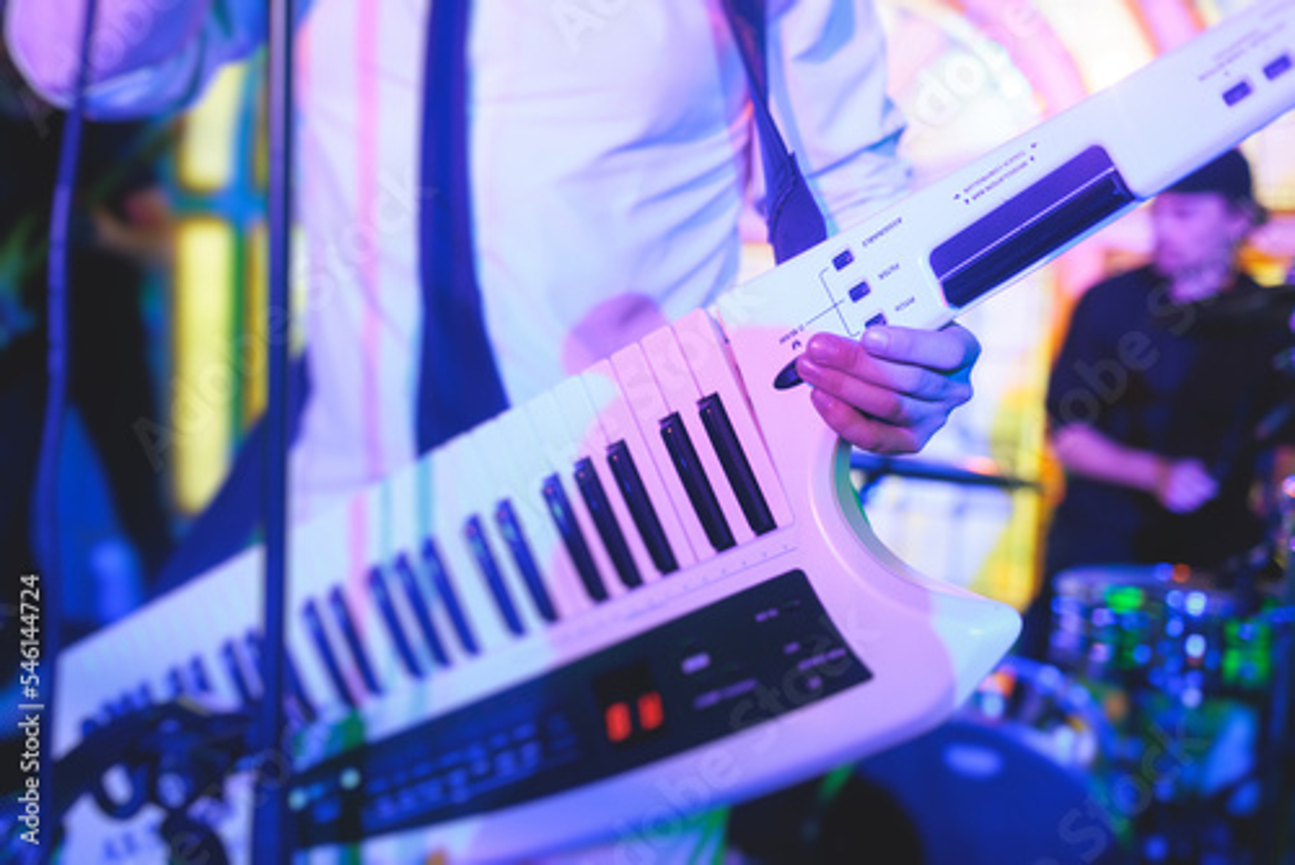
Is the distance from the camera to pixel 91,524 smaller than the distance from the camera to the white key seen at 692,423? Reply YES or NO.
NO.
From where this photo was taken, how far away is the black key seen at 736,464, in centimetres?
It's roughly 71.6 cm from the lens.
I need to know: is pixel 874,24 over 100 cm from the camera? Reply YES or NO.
NO.
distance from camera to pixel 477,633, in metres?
0.795 m, roughly.
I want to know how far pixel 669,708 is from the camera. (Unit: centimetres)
Its depth is about 75.5 cm.
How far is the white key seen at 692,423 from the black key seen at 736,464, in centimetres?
They're about 3.5 cm apart.
